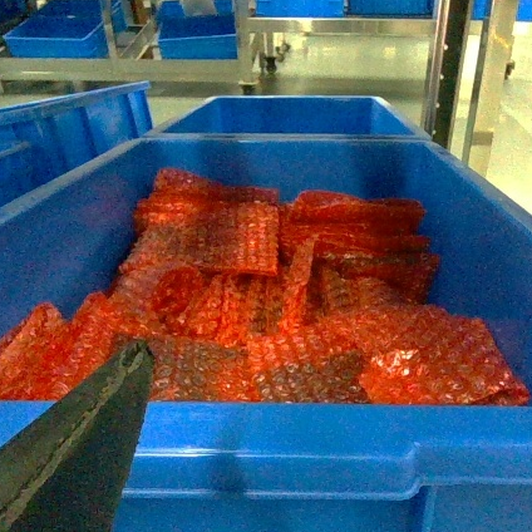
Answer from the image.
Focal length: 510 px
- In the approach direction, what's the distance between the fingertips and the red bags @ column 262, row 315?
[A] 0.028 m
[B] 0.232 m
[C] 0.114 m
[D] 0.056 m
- [B] 0.232 m
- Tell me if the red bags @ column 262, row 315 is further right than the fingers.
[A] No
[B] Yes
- [A] No
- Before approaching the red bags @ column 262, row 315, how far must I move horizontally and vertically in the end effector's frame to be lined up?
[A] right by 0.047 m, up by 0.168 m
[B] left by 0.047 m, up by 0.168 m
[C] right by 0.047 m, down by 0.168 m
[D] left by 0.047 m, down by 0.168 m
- [D] left by 0.047 m, down by 0.168 m
